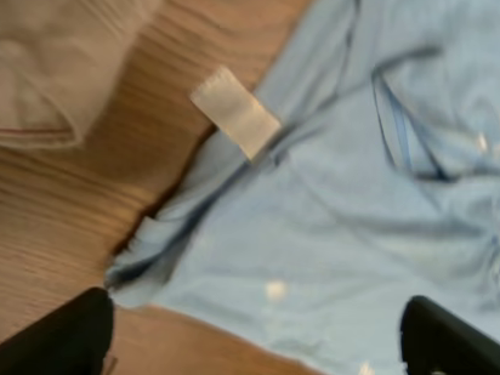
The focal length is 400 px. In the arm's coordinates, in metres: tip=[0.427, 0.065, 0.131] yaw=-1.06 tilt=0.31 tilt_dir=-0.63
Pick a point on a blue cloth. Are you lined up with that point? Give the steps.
Blue cloth: at (388, 209)
Where the gripper would land: (188, 155)
Offset right in the image ~ 0.129 m
Offset up in the image ~ -0.046 m
Image right, in the arm's axes = (cos(yaw), sin(yaw)) = (cos(-1.06), sin(-1.06)) = (0.489, -0.872)
Image up, in the arm's axes = (-sin(yaw), cos(yaw)) = (0.872, 0.489)
Move = offset right * image right + offset up * image up = 0.129 * (0.489, -0.872) + (-0.046) * (0.872, 0.489) = (0.023, -0.135) m
Goal = tip + move = (0.427, 0.065) + (0.023, -0.135) = (0.450, -0.070) m
Distance to move = sqrt(0.023**2 + (-0.135)**2) = 0.137 m
Lined up (within 0.02 m)? 0.137 >= 0.02, so no
